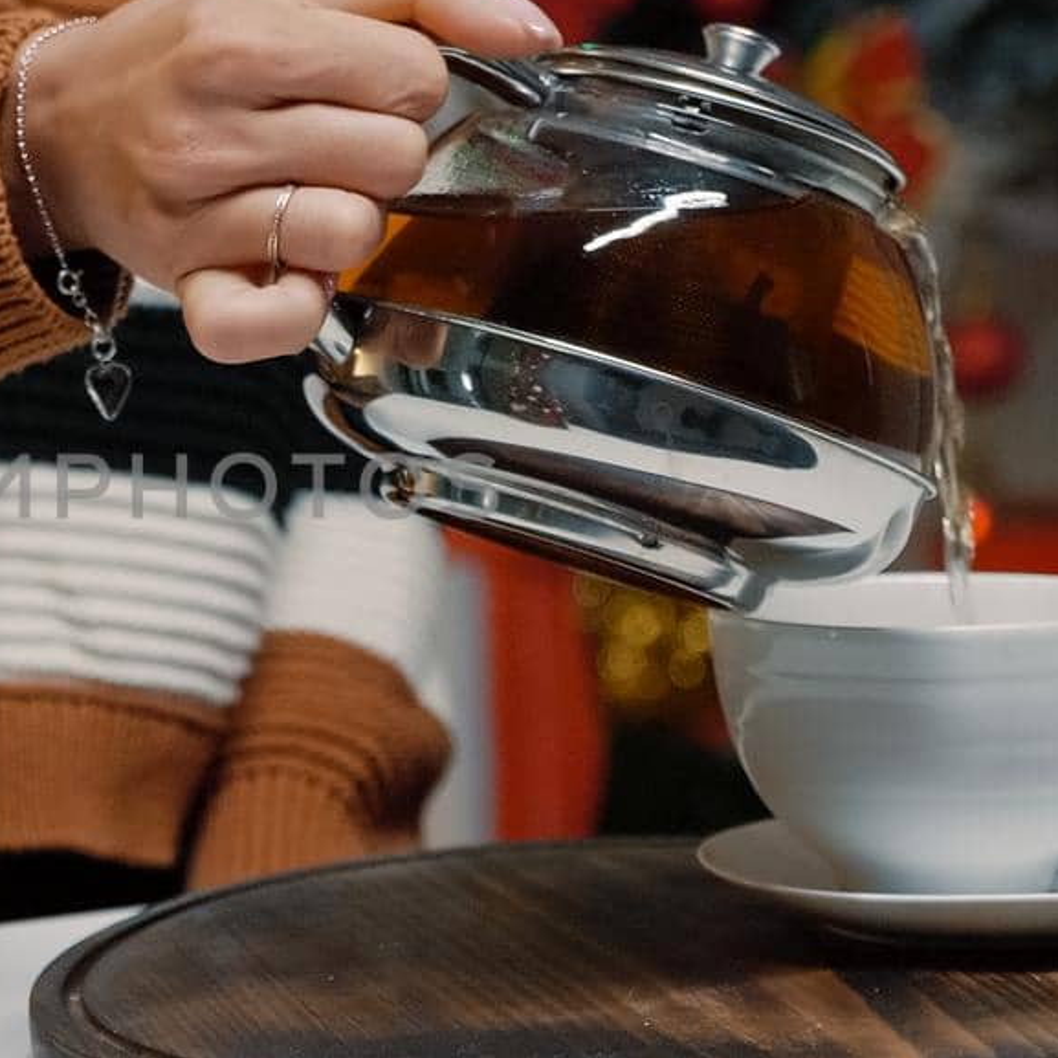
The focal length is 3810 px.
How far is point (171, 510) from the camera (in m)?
1.379
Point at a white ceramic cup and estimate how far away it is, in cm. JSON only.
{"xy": [948, 721], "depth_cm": 97.1}
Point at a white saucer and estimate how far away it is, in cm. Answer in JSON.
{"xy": [1042, 915], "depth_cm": 97.0}
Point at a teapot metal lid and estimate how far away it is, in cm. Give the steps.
Position in the image: (716, 96)
Edge pixels: (451, 61), (904, 173)
Size in the image = √((904 - 451)² + (173 - 61)²) = 467 px
Physical size ≈ 11.5 cm
Distance = focal length · physical size / size in the image = 3810 · 11.5 / 467 = 93.8 cm
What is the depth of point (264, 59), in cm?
95.0
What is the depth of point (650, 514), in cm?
95.5
